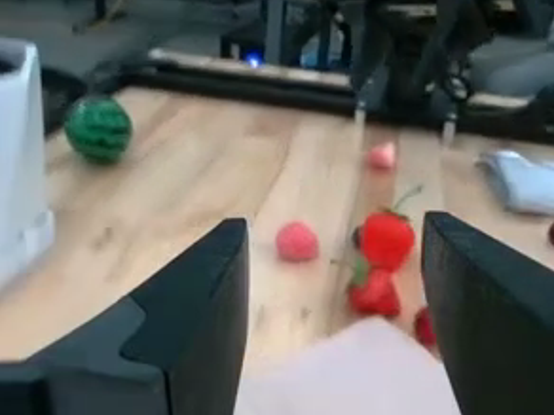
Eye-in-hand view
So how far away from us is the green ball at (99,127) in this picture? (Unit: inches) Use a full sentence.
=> The green ball at (99,127) has a depth from the camera of 22.4 inches.
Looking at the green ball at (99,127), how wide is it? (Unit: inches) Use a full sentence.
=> The span of the green ball at (99,127) from edge to edge is 2.4 inches.
